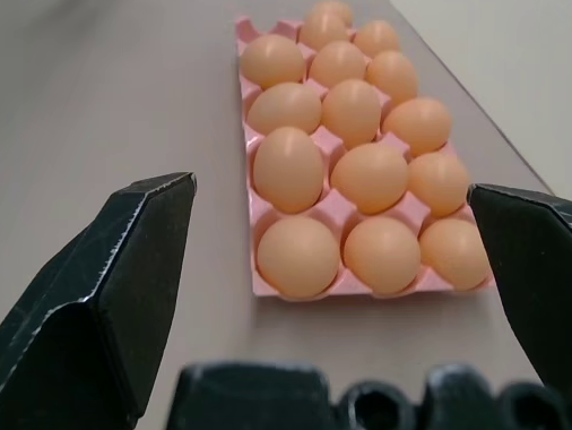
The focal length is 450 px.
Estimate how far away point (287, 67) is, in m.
0.299
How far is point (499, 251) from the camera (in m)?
0.090
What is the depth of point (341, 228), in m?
0.232
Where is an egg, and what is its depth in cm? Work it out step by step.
Pixel: (287, 168)
Edges: (252, 170), (323, 170)
Apparent size = 323 - 252 = 71 px
Physical size ~ 3.9 cm
Depth = focal length * physical size / apparent size = 450 * 3.9 / 71 = 24.7 cm
